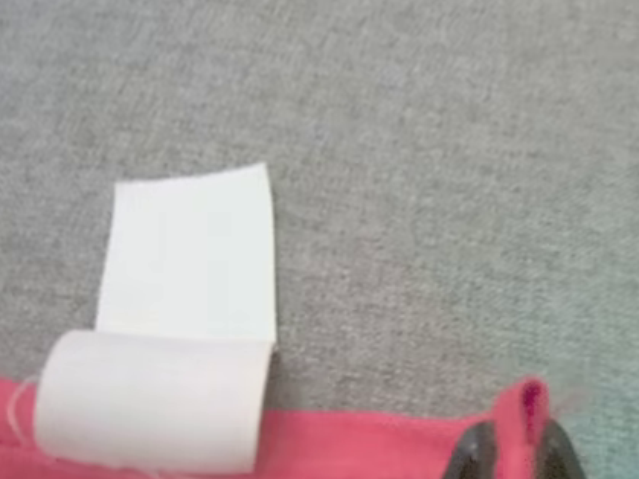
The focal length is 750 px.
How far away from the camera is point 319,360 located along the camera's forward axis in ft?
0.373

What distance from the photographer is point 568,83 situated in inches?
5.58

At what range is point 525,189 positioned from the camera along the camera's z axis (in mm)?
128

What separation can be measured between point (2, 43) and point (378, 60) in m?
0.069

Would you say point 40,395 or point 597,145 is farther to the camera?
point 597,145

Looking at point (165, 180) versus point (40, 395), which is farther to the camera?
point (165, 180)

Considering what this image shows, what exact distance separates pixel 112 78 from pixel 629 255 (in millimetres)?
97

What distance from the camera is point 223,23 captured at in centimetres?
15.9

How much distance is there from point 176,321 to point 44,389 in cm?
2.1

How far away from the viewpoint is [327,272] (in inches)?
4.82

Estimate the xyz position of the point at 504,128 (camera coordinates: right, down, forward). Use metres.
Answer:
(0.033, -0.020, 0.136)

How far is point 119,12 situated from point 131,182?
4.3 cm

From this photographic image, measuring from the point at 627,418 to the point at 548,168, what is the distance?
0.048 m

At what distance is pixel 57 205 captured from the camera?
136 millimetres

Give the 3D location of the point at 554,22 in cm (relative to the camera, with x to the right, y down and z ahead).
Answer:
(4.6, -4.3, 15.2)

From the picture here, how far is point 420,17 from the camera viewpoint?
156 mm

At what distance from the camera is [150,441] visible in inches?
4.02

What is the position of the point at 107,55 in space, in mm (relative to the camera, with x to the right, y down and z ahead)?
(-37, -32, 156)

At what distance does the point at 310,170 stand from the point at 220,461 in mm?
54

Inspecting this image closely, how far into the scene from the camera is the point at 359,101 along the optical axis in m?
0.143
